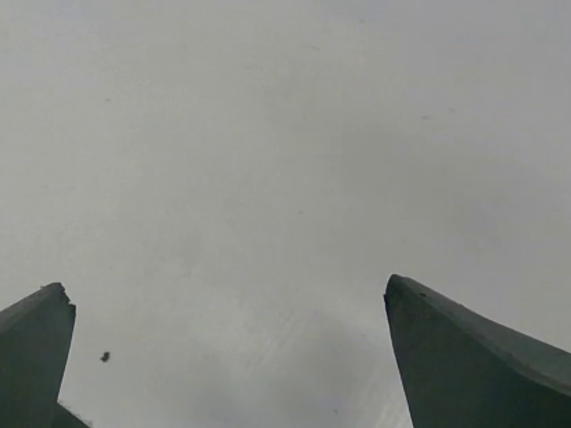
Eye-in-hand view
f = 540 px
**Find the distance between the surface at (162,43) and the camera. In inches, please.**
14.2

**Find the distance between the surface at (417,27) and the camera. In inches, please.**
14.1

**Find the distance between the surface at (451,229) and the camera. In inches, please.**
12.6

**Find the distance between the surface at (524,316) and the camera. In inches, please.**
12.0

**Find the distance between the surface at (316,93) and the camera. In inches, please.**
13.6

**Find the distance between the surface at (383,75) and the camera. In inches, please.**
13.7

**Is it more than 8 in from the camera to the surface at (434,247)? Answer yes or no.**
Yes.

**What's the as-the-crow-flies distance from the surface at (524,316) to the surface at (451,229) in inches?**
2.4

